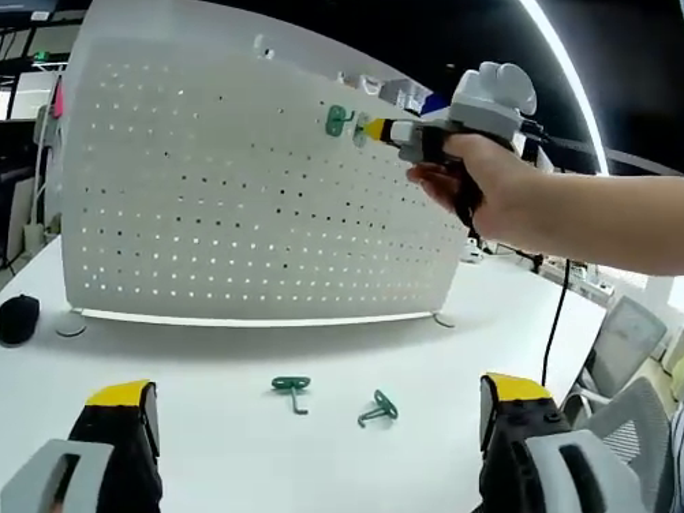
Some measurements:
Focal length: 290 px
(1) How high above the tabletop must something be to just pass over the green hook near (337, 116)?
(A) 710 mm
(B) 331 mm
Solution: (B) 331 mm
